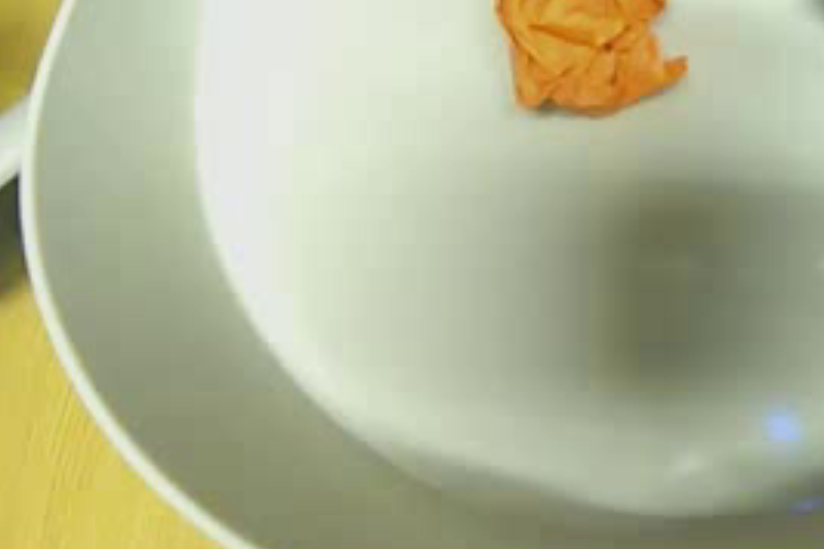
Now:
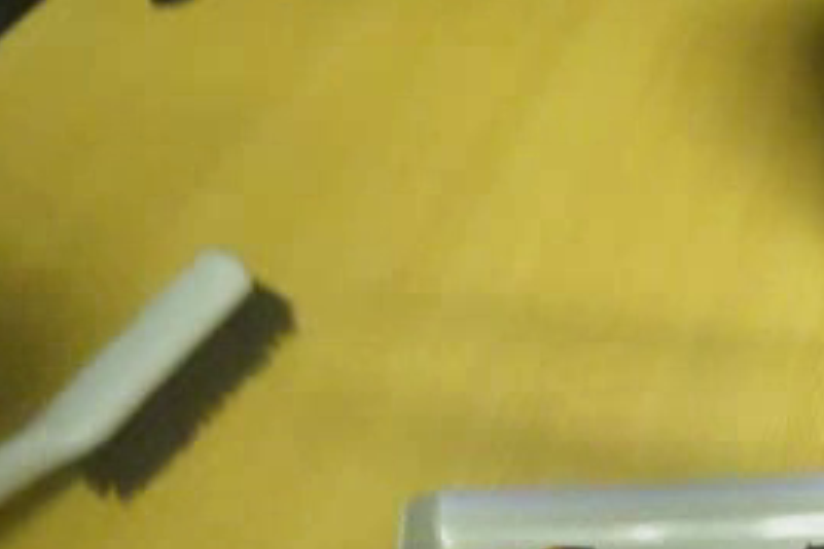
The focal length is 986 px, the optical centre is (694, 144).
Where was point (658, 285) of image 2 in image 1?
hidden
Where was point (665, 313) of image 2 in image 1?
hidden
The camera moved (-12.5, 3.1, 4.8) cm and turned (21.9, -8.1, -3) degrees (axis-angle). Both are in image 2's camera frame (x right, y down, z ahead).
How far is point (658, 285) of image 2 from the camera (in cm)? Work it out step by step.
Same point in image 1: hidden, so can't triangulate
Estimated depth ≈ 45.4 cm
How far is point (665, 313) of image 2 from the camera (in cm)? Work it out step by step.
Same point in image 1: hidden, so can't triangulate
Estimated depth ≈ 44.1 cm
